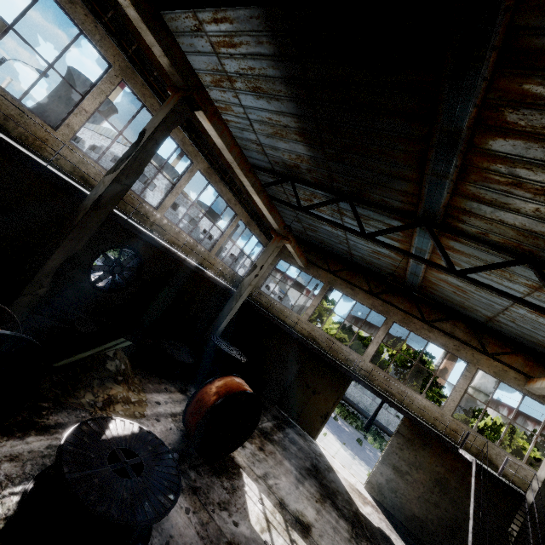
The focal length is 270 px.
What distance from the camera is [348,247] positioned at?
15.3m

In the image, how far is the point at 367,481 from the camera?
12.7m

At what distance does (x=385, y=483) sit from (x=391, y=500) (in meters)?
0.63

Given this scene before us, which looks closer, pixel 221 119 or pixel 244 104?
pixel 221 119

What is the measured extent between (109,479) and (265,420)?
31.3 ft

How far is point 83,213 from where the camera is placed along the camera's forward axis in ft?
22.2

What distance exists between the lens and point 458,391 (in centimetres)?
1274

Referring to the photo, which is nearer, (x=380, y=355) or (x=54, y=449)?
(x=54, y=449)

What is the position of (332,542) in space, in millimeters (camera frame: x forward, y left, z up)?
(7562, -1666, -7480)

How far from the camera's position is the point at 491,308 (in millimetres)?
11570

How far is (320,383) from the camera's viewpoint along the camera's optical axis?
50.1 ft

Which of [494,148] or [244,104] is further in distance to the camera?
[244,104]

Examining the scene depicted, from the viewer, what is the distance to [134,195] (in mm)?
10492

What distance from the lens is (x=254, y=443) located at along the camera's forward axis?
9891mm

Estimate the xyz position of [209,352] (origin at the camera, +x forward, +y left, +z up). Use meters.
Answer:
(13.14, 3.02, -3.88)

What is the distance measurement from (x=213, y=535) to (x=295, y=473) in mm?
5226

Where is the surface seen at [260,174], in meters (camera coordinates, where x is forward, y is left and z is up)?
(13.61, 0.62, 4.91)

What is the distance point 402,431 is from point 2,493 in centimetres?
1420

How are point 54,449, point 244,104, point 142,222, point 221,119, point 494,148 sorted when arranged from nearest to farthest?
point 54,449, point 494,148, point 221,119, point 244,104, point 142,222

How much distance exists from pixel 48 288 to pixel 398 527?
15.3 meters

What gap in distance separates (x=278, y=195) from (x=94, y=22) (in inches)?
363

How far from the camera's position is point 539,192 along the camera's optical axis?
19.4ft

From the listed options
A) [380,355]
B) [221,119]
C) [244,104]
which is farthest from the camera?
[380,355]
